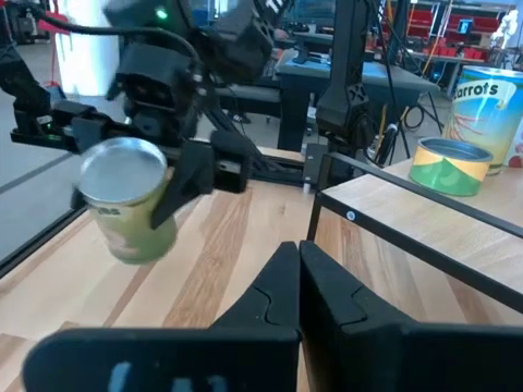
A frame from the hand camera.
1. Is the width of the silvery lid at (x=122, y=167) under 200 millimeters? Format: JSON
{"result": true}
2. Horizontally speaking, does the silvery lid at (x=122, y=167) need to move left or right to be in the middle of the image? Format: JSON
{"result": "right"}
